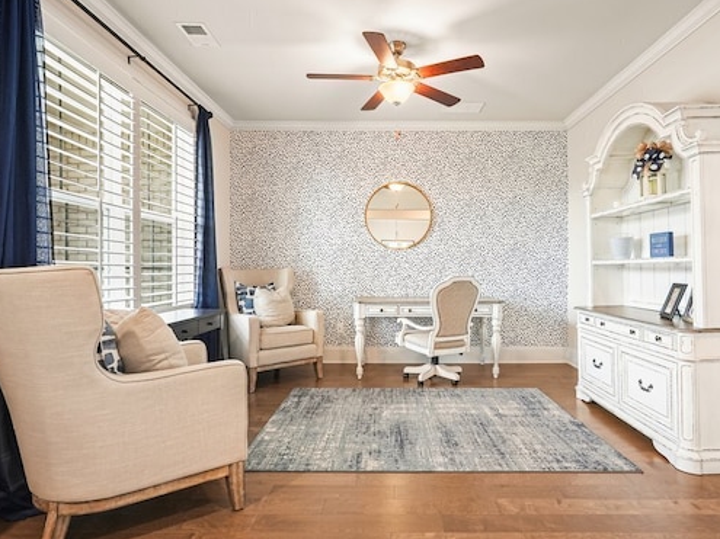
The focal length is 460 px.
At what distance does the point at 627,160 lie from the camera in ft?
11.8

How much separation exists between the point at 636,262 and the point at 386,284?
262 centimetres

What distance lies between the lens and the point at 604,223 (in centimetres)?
377

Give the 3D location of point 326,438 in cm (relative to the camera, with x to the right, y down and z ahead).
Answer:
(-20, 106, 291)

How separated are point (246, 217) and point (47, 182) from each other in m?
2.94

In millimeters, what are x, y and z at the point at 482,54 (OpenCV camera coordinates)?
(942, -1649, 3466)

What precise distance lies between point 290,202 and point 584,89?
3.18m

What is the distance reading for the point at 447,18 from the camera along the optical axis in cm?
295

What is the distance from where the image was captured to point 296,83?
4068mm

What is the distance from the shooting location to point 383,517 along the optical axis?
200 centimetres

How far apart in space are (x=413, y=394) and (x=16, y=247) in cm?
289

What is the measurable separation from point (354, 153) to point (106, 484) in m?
4.08

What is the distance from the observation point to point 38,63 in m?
2.32

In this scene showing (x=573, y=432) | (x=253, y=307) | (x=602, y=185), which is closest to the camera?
(x=573, y=432)

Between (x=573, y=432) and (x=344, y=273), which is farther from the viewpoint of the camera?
(x=344, y=273)

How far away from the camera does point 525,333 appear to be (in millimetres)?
5044

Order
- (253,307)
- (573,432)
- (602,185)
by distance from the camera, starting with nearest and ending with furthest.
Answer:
(573,432) → (602,185) → (253,307)

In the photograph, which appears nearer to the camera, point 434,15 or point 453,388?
point 434,15

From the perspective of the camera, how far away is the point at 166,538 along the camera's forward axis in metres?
1.91

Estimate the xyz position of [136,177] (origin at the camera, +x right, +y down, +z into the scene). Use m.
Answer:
(-1.64, -0.68, 3.49)

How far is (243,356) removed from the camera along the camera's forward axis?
4198mm

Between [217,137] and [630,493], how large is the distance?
4642 millimetres

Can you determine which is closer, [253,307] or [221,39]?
[221,39]
